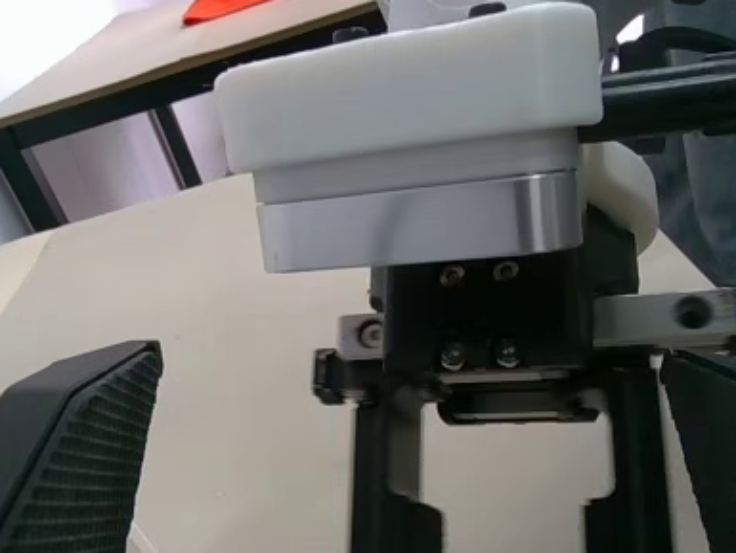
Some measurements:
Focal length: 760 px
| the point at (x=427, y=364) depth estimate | 14 cm |
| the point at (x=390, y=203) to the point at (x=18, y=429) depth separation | 3 cm |
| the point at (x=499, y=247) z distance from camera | 10 cm |
